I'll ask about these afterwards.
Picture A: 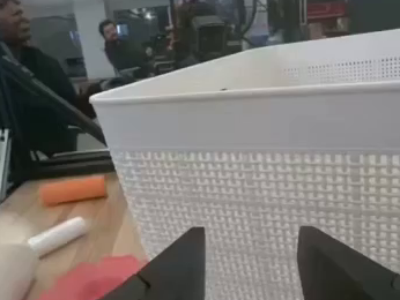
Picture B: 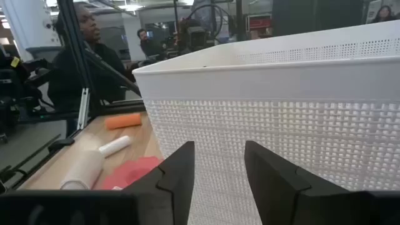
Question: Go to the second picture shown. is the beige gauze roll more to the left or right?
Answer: left

